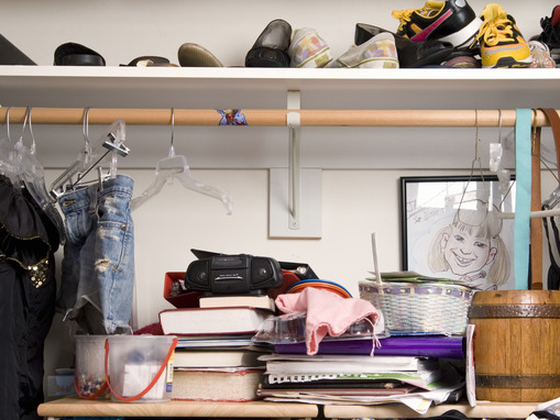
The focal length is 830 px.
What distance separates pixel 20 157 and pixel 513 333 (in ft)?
3.75

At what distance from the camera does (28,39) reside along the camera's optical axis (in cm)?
228

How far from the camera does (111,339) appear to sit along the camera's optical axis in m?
1.65

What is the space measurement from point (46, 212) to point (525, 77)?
3.75 ft

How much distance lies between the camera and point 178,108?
217cm

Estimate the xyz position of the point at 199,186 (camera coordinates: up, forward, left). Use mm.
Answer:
(54, 1888, 183)

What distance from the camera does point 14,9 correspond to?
2.29m

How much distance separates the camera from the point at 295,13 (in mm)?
2274

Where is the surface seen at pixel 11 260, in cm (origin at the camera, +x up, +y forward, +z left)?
(-11, 176, 57)

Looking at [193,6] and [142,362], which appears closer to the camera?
[142,362]

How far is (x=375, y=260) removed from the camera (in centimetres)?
169

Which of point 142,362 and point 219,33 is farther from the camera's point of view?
point 219,33

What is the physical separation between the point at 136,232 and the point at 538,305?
107 centimetres

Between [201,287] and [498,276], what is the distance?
32.2 inches

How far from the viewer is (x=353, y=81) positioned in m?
1.94

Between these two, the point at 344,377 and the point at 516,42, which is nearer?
the point at 344,377

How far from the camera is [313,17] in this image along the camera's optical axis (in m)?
2.27

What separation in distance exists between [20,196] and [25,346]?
1.07ft

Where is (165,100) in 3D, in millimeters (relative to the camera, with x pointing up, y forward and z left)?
(282, 2135, 295)

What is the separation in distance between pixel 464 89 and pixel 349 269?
548 mm

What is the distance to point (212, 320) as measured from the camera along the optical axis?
1691 millimetres
